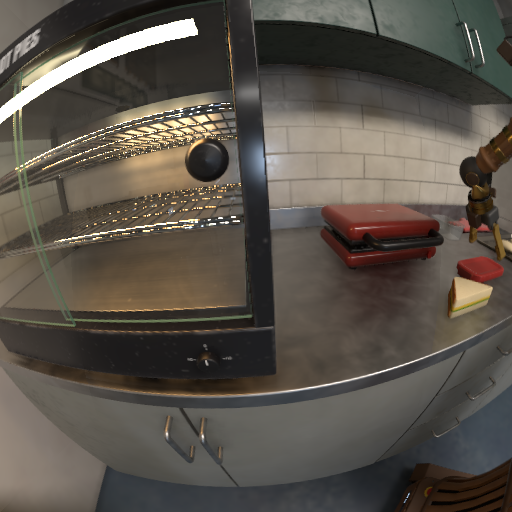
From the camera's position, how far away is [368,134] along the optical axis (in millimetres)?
748

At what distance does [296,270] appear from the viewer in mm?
567

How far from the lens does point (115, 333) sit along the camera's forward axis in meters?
0.24

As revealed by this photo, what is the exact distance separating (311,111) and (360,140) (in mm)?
218

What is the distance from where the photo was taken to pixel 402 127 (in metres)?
0.73

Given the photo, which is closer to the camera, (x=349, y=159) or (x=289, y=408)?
(x=289, y=408)

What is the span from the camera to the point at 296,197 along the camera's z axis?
2.760 feet

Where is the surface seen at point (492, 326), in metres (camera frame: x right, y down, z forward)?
(0.456, 0.136, 0.273)

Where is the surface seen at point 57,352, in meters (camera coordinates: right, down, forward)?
(-0.316, 0.154, 0.257)

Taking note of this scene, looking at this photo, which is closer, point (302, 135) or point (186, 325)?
point (186, 325)

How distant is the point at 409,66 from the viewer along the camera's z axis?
491 millimetres

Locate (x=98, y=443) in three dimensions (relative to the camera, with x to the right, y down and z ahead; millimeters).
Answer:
(-467, 556, 424)

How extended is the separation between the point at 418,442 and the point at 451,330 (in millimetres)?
761

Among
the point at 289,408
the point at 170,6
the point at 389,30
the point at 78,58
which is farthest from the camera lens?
the point at 389,30

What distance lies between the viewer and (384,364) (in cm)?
27.8

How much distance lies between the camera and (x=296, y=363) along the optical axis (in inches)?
12.10

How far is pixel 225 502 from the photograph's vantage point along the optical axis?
1.893ft

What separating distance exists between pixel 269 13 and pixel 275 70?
0.33 meters

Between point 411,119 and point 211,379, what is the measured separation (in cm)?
111.1

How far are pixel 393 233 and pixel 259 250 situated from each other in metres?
0.43

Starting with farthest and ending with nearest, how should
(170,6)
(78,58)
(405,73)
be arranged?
(405,73) → (78,58) → (170,6)

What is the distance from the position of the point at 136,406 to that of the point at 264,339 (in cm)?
27.8

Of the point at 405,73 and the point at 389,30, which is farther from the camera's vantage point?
the point at 405,73
